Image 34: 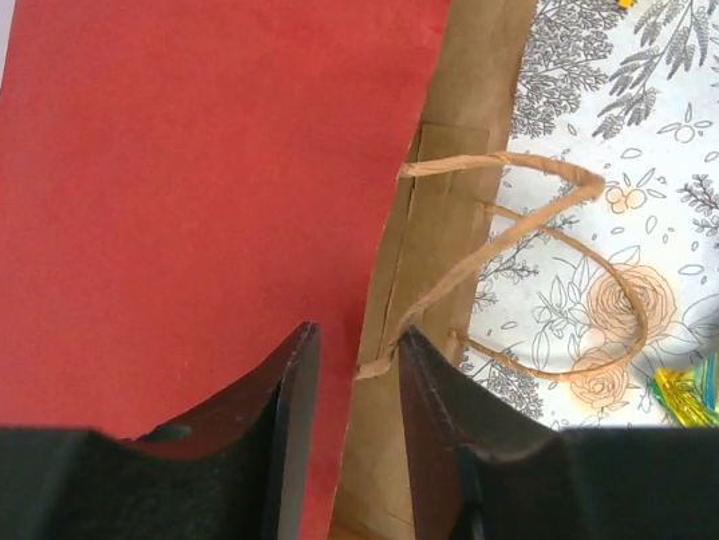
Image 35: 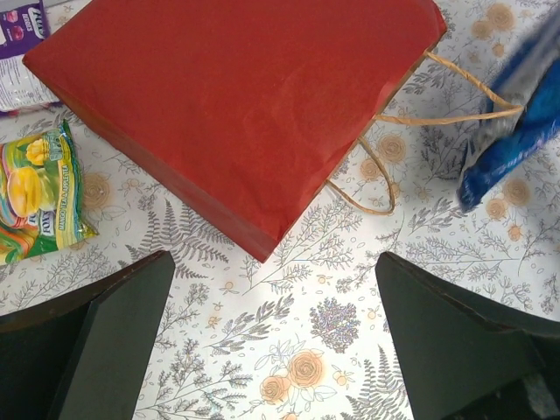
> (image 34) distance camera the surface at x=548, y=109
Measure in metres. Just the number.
0.273
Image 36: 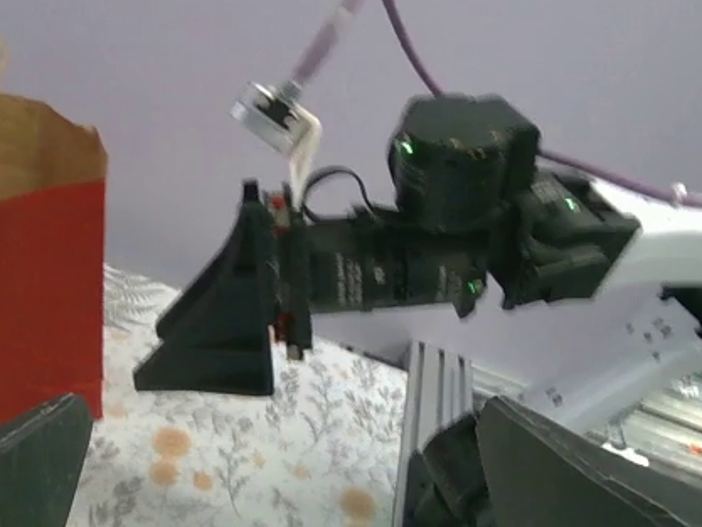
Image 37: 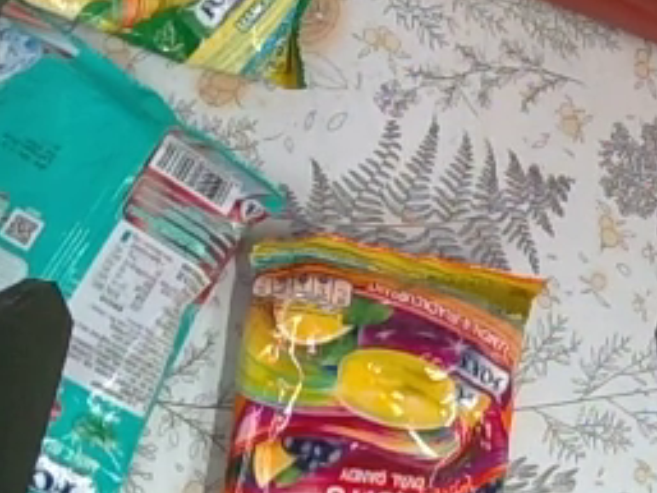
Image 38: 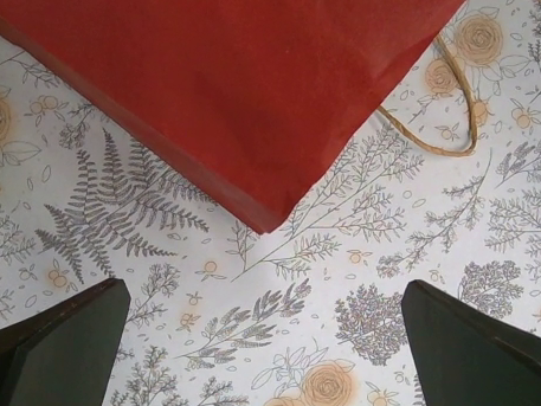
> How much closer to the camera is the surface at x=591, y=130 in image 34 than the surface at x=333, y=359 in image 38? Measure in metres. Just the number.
0.079
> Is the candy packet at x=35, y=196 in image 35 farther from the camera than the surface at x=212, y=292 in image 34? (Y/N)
Y
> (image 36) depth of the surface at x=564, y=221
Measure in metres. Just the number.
0.388
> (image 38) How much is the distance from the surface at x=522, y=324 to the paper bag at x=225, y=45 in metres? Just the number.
0.320
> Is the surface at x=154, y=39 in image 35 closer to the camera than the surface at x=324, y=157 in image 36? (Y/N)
Y
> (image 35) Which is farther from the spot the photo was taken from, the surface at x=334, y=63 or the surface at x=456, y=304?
surface at x=334, y=63
